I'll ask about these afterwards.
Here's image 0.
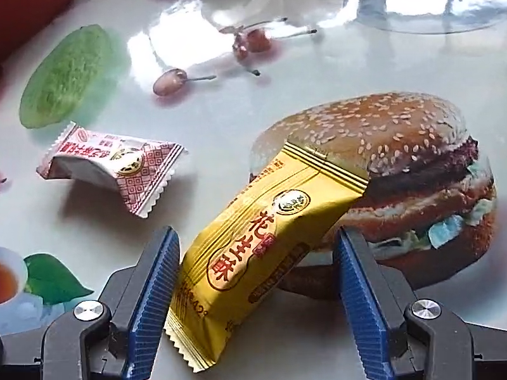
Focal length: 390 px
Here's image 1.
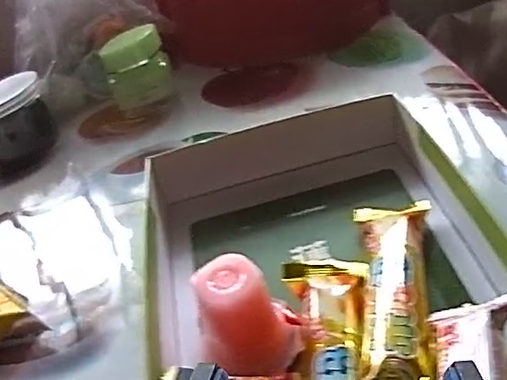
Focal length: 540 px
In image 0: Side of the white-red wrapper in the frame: left.
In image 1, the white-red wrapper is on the right.
